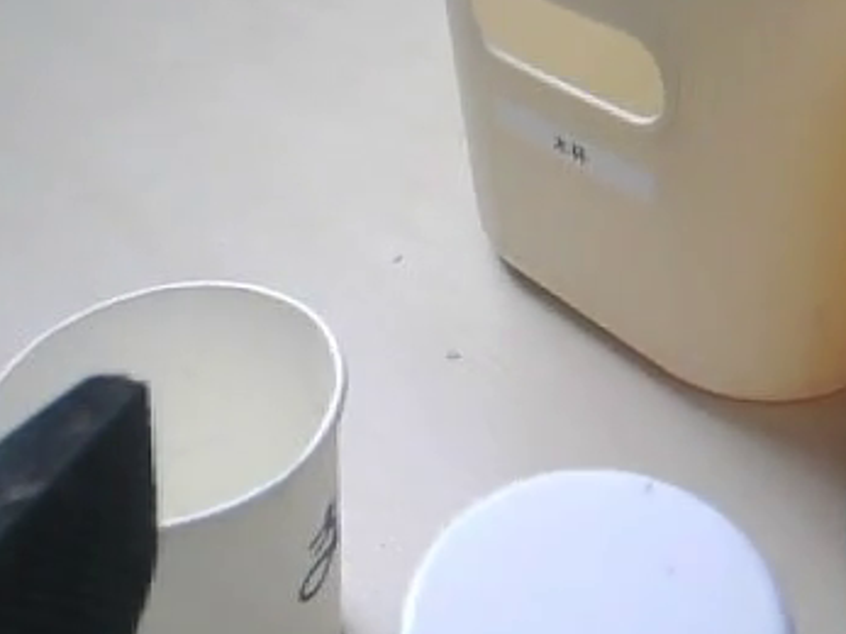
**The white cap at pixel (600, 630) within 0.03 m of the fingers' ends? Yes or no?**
yes

